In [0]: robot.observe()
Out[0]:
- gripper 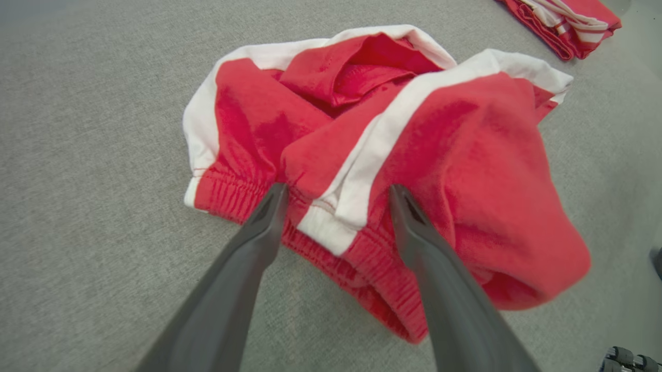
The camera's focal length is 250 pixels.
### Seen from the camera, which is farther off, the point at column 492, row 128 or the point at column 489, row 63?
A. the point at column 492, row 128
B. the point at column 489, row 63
B

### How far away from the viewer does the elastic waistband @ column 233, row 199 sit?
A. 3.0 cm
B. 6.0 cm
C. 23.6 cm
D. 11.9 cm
D

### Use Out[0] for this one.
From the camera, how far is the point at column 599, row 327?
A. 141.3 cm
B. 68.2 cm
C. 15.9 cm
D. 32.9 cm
C

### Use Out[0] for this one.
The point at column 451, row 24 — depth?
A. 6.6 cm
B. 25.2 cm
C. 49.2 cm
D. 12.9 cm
B

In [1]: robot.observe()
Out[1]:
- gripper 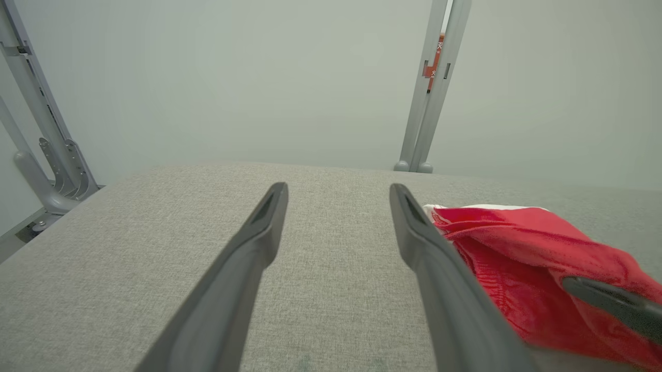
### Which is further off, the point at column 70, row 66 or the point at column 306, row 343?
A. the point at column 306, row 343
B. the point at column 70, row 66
B

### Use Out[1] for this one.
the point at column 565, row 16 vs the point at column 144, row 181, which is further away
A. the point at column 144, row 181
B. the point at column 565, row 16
B

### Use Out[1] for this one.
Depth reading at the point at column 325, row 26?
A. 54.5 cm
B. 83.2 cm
A

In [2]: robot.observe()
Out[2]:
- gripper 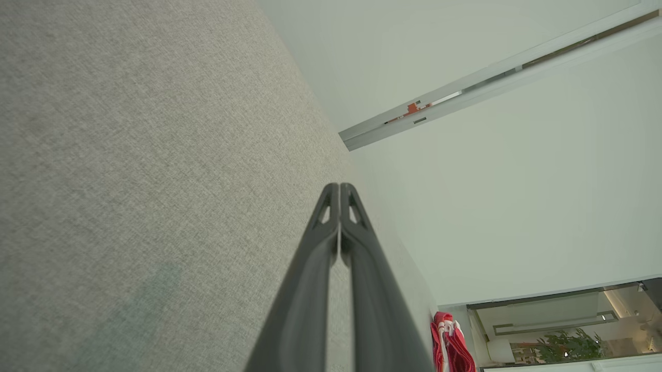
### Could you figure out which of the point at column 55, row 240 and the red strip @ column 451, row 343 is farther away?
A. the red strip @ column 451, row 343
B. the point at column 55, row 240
A

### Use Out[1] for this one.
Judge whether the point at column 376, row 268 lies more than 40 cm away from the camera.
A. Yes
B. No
B

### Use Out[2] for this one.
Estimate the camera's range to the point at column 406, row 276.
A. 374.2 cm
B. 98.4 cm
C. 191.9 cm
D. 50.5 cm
D

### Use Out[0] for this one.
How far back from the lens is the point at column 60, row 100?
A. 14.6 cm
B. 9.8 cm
A

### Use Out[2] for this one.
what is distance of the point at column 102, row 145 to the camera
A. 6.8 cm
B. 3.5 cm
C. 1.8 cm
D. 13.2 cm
D

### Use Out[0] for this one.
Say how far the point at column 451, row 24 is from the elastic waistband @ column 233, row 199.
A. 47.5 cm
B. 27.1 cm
B

